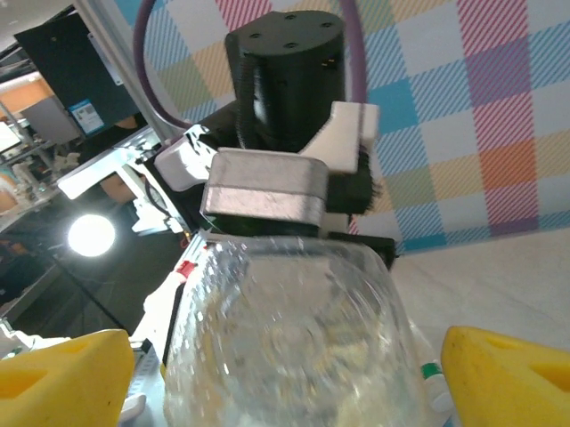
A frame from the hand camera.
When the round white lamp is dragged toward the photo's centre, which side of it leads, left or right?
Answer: right
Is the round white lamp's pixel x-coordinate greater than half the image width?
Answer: no
